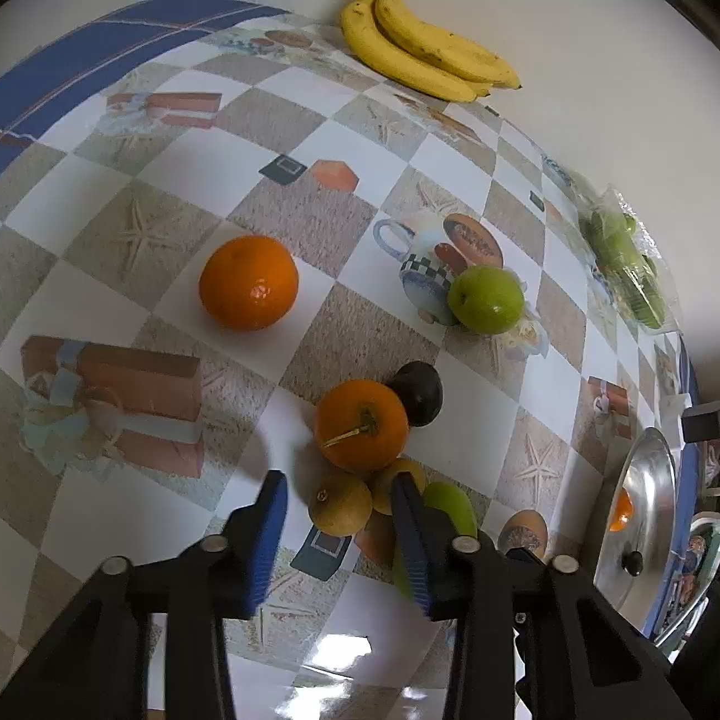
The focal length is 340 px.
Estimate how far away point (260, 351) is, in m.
0.144
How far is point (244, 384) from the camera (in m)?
0.139
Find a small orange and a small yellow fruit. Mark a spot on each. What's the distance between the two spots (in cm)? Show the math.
Small orange: at (248, 283), depth ≈ 11.5 cm
Small yellow fruit: at (340, 506), depth ≈ 12.0 cm
Offset across the image ≈ 8.7 cm
Depth offset = 12.0 - 11.5 = 0.5 cm
Total distance = √(offset across the image² + depth offset²) = √(8.7² + 0.5²) = 8.7 cm
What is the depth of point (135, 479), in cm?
11.6
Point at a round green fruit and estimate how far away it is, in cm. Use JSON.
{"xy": [485, 298], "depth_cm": 15.4}
